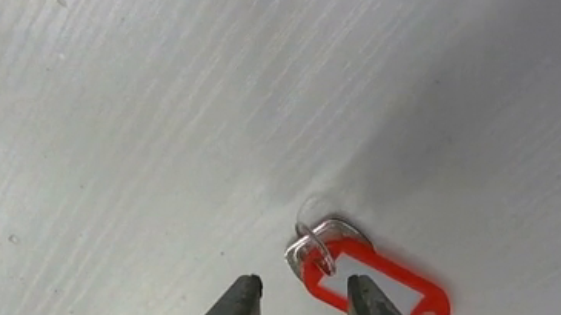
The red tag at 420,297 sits 4.7 centimetres from the gripper's fingertips.
